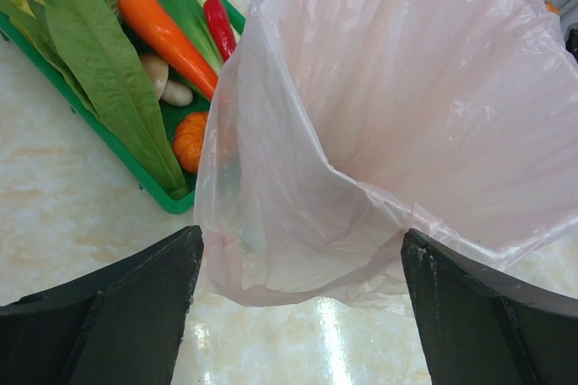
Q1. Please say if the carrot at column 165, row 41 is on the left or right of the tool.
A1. Left.

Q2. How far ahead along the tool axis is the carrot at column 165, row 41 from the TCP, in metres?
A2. 0.289 metres.

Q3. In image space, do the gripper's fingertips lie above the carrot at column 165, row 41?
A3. No.

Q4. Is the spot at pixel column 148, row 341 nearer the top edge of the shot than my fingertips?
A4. No.

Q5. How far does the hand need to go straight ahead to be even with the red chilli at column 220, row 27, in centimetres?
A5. 33.7 centimetres.

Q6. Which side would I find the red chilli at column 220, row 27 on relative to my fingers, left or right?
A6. Left.

